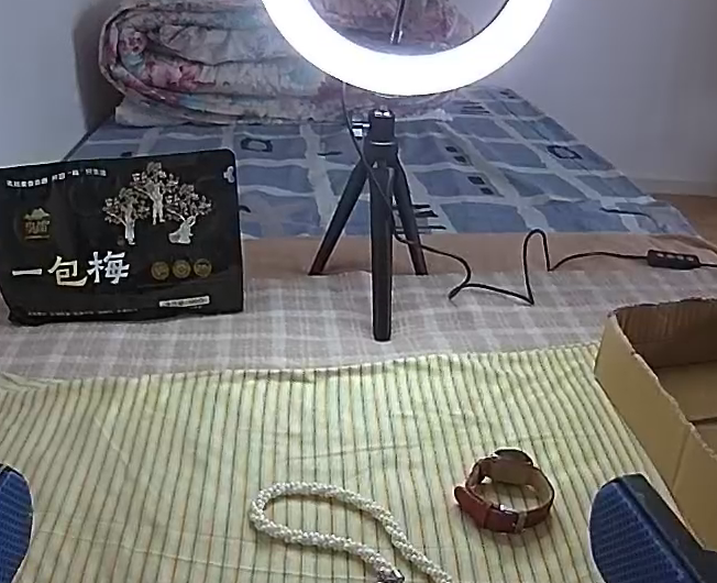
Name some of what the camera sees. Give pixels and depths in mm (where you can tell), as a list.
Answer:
- tripod (400, 29)
- black bag (114, 238): 587 mm
- brown leather watch (505, 493): 438 mm
- yellow striped cloth (103, 469): 433 mm

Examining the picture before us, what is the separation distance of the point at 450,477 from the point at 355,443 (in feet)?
0.24

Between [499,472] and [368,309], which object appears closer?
[499,472]

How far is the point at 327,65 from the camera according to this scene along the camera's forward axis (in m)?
0.56

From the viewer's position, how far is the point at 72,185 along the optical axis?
56.9 cm

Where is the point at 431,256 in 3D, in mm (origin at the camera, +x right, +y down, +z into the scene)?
(81, -39, 752)

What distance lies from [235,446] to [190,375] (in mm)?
92

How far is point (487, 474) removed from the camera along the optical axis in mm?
445

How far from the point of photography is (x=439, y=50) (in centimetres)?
55.7

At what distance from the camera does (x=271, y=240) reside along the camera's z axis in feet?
2.54

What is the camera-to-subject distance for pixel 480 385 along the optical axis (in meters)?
0.54

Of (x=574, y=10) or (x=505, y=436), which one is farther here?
(x=574, y=10)

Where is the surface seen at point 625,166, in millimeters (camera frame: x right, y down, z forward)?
(831, -381, 1967)

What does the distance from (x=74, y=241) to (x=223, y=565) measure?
0.34 meters

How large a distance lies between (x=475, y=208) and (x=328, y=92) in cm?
51.0

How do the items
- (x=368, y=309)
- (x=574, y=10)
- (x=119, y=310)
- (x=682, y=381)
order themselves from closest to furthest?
(x=682, y=381) → (x=119, y=310) → (x=368, y=309) → (x=574, y=10)

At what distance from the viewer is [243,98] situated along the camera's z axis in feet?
4.21

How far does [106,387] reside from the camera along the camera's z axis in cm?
50.5
